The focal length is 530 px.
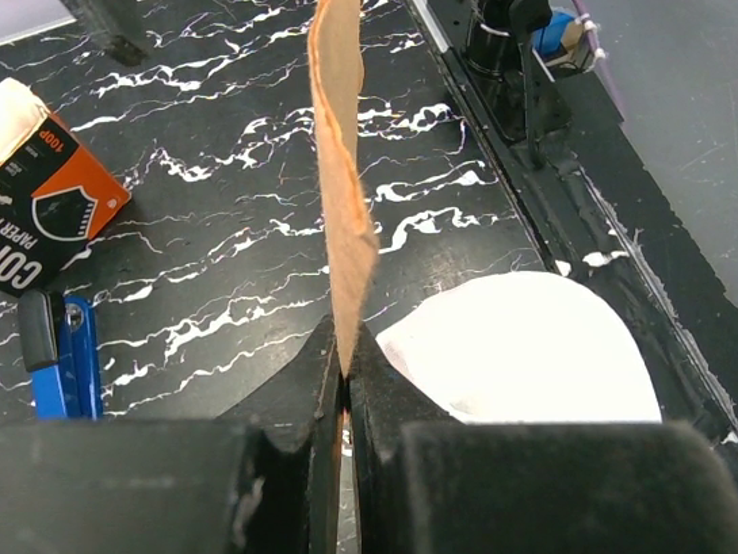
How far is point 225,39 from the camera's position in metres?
0.556

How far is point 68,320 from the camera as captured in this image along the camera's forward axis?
0.433 metres

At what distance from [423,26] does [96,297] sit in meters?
0.421

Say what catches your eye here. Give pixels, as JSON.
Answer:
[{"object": "brown filter", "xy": [343, 182]}]

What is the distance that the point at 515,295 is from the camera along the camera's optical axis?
0.666 ft

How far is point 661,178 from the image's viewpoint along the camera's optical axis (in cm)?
48.4

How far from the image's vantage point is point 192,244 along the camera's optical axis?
1.565 feet

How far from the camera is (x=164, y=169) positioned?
0.505m

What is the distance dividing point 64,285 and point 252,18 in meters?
0.339

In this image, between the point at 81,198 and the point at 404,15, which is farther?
the point at 404,15

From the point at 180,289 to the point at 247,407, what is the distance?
15.94 inches

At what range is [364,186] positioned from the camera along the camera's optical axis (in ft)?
1.609

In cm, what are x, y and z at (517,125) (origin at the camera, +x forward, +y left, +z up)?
(50.1, -14.0, 14.3)

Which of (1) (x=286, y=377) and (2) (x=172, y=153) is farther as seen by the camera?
(2) (x=172, y=153)

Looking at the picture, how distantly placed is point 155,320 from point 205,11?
0.351 m

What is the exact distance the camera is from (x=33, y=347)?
1.292 feet

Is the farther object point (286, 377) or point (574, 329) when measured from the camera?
point (574, 329)

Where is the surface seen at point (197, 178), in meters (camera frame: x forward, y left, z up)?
(0.501, 0.164, 0.095)
